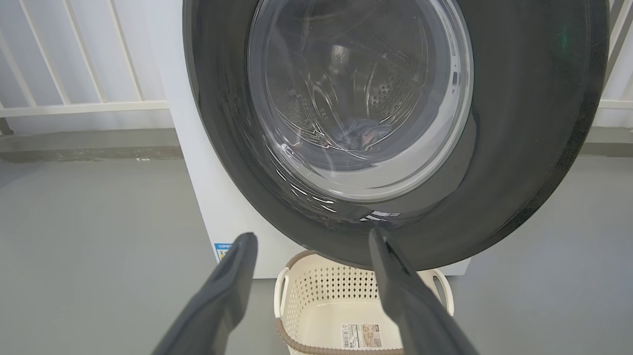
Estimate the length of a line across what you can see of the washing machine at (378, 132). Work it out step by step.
Actual size ≈ 51.1 cm
Edges: (177, 132), (587, 132)
Size in pixels = 587 - 177 = 410 px
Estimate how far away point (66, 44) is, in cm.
95.1
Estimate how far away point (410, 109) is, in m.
0.457
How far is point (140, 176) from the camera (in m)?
1.060
